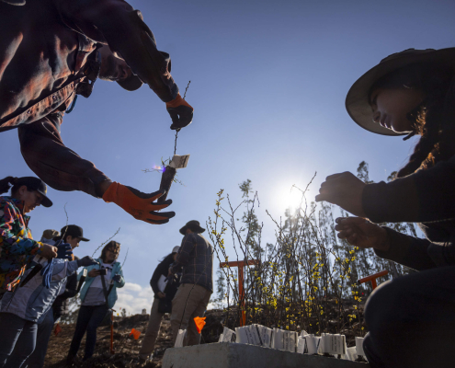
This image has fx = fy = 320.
Q: 2.8 feet of clearance, enough for the trousers seen at (187, 311)? (yes/no)
A: yes
Q: Find the depth of the trousers seen at (187, 311). (in feet)
A: roughly 13.3 feet
Q: Tell me the distance from the viewpoint to the red stake seen at (241, 281). (in feet)
A: roughly 10.6 feet
